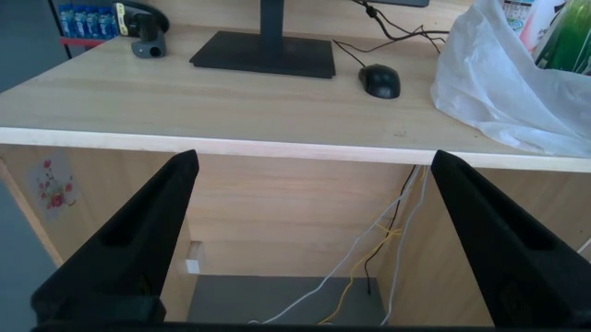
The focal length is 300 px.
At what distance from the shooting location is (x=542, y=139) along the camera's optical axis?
0.326m

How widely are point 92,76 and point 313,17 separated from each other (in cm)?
46.8

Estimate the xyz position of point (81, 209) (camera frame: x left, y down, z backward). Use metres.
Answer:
(0.347, 0.062, -0.483)

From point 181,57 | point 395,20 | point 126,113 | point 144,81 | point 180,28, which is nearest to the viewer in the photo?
point 126,113

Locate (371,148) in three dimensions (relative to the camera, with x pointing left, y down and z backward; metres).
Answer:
(-0.079, -0.024, -0.311)

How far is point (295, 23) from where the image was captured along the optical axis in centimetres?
68.0

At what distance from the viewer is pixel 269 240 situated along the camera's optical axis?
1108 millimetres

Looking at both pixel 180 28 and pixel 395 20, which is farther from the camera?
pixel 395 20

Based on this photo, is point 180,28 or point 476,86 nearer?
point 476,86

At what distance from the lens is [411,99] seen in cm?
43.5

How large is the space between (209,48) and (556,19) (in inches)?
19.26

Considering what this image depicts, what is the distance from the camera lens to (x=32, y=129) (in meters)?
0.288

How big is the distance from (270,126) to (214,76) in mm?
168

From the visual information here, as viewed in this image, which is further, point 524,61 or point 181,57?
point 181,57

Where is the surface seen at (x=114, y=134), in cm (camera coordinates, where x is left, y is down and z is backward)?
(17.7, -3.7, -29.2)

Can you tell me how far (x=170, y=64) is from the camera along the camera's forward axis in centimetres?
46.4

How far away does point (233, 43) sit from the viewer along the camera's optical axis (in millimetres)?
543

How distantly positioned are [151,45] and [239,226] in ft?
2.338

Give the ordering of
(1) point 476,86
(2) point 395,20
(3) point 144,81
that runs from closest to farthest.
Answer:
(1) point 476,86, (3) point 144,81, (2) point 395,20

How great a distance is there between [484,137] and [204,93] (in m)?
0.349

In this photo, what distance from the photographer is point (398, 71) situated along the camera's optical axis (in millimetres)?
530

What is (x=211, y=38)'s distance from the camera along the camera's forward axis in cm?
55.5

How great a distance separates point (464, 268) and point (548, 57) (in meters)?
0.488
